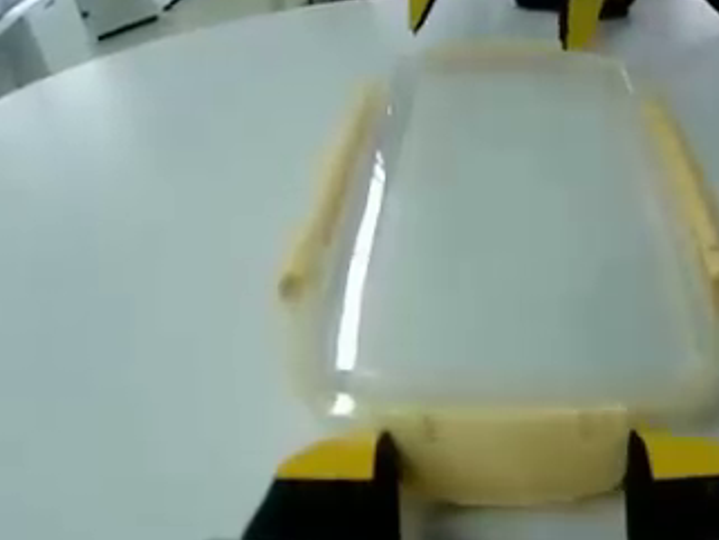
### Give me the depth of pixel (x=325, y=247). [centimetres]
17.6 centimetres

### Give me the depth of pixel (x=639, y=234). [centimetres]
14.7 centimetres

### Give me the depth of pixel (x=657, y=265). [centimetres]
13.7 centimetres

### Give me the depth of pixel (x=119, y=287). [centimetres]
19.8 centimetres

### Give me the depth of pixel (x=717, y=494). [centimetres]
6.3 centimetres

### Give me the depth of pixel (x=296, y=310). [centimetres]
16.4 centimetres

